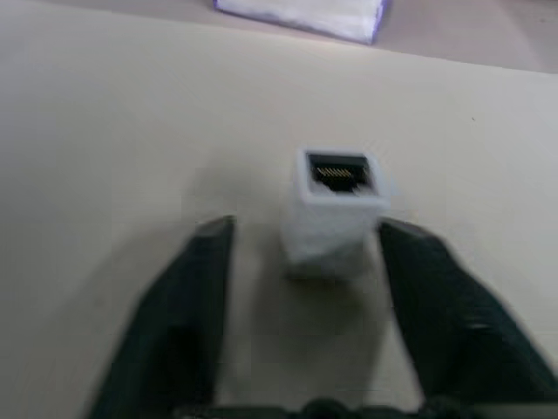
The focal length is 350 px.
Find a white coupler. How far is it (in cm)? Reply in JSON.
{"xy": [335, 210], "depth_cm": 8.6}
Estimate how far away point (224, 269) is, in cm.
8.8
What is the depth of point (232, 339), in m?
0.083
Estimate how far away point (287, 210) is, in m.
0.098
